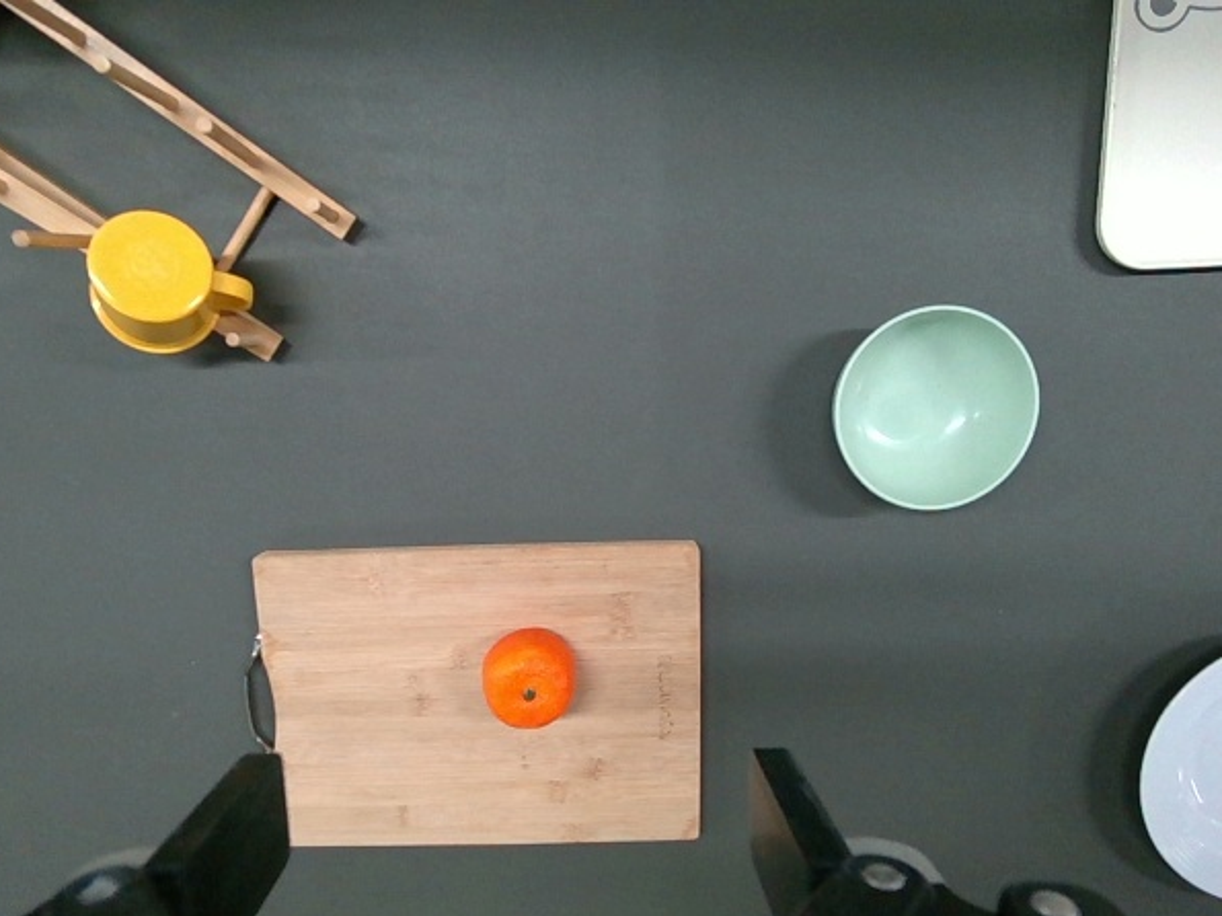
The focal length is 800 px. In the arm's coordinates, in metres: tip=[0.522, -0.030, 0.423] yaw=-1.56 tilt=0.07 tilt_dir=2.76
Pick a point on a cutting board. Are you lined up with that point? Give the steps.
Cutting board: pixel (477, 693)
Where the gripper would land: (572, 499)
Offset right in the picture ≈ -0.075 m
Offset up in the picture ≈ -0.145 m
Picture right, in the arm's axes = (cos(yaw), sin(yaw)) = (cos(-1.56), sin(-1.56)) = (0.011, -1.000)
Picture up, in the arm's axes = (-sin(yaw), cos(yaw)) = (1.000, 0.011)
Move = offset right × picture right + offset up × picture up = -0.075 × (0.011, -1.000) + (-0.145) × (1.000, 0.011) = (-0.146, 0.073) m
Target = tip + move = (0.522, -0.030) + (-0.146, 0.073) = (0.376, 0.043) m
Length of the move = √((-0.146)² + 0.073²) = 0.163 m
Lined up (within 0.02 m)? 0.163 ≥ 0.02, so no
